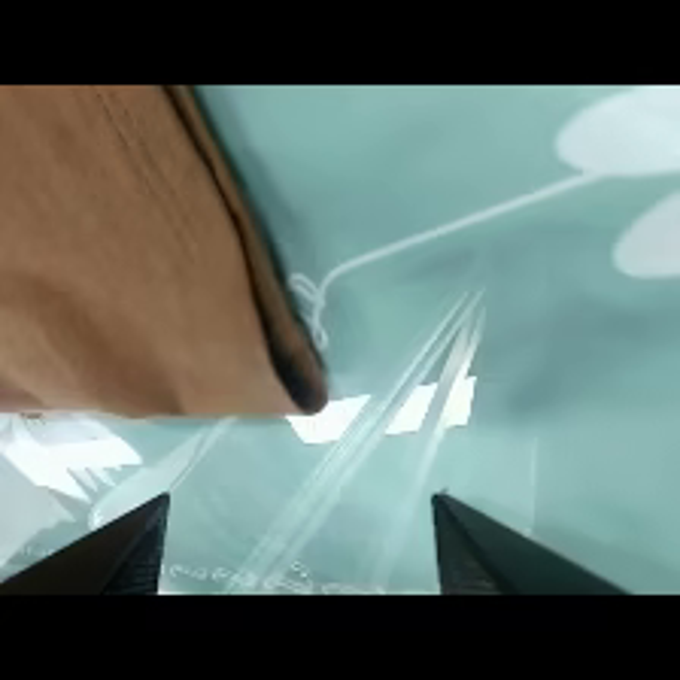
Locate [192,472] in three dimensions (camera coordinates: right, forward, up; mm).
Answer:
(-43, 292, -40)

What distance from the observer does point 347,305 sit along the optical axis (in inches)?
7.28

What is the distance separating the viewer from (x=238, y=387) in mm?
228

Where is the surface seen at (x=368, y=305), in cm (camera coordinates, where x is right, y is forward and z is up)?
(1.9, 18.1, 1.9)

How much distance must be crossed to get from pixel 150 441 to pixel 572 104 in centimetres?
21.6

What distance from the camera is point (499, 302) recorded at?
0.160 m

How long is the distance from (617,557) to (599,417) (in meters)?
0.052

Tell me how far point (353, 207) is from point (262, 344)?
0.059 metres

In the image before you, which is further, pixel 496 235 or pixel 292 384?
pixel 292 384

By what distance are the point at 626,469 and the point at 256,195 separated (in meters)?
0.115

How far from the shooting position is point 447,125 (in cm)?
14.0

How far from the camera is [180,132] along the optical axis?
0.570ft

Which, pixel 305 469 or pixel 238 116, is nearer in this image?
pixel 238 116

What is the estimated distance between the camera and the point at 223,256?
0.633 ft

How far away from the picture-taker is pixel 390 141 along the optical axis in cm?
14.8

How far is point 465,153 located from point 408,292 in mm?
40

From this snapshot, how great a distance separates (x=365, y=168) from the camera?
15.5 centimetres

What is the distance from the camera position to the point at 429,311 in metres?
0.172

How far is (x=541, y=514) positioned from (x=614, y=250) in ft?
0.290

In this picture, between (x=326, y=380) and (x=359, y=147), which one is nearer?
(x=359, y=147)

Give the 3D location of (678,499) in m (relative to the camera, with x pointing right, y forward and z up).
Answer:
(0.093, 0.170, -0.030)
